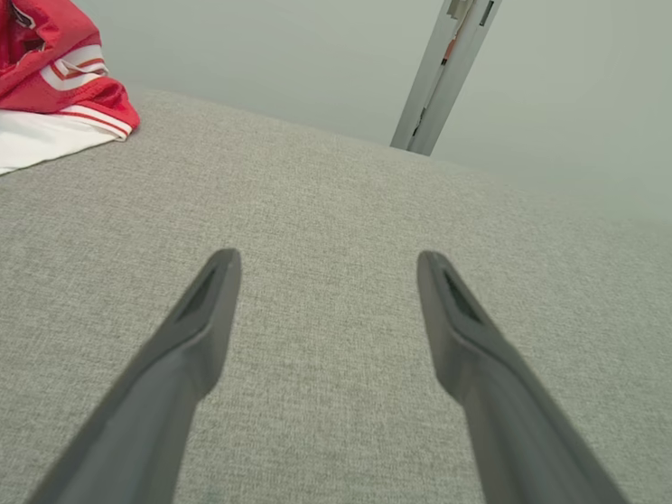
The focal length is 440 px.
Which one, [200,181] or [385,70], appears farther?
[385,70]

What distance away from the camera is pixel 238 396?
18.5 centimetres

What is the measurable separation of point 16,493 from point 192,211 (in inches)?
6.49

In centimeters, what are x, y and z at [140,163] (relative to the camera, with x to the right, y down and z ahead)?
(-13.2, -6.0, 29.0)

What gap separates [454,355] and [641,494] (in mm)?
196

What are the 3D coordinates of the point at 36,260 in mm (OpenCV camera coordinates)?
(-146, 4, 206)

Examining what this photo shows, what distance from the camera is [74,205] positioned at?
24.1 cm

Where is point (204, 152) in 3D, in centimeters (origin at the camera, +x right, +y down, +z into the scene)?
(-9.9, -7.5, 32.4)

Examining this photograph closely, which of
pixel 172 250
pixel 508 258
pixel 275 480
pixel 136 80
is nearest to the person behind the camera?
pixel 275 480

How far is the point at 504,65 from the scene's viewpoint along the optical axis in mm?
684

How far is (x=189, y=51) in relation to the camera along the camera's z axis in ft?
2.112

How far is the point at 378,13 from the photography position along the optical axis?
626 millimetres

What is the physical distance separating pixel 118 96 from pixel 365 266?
233 mm

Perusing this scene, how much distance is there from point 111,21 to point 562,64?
0.688 meters

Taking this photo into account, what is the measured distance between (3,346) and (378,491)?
6.40 inches

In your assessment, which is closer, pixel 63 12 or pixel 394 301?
pixel 394 301

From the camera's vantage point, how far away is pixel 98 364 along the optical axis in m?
0.177

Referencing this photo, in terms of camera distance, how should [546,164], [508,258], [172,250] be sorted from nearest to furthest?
1. [172,250]
2. [508,258]
3. [546,164]

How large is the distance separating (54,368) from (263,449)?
9.0cm

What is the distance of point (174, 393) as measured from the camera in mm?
69

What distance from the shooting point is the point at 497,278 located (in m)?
0.296

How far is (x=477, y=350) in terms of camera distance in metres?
0.077
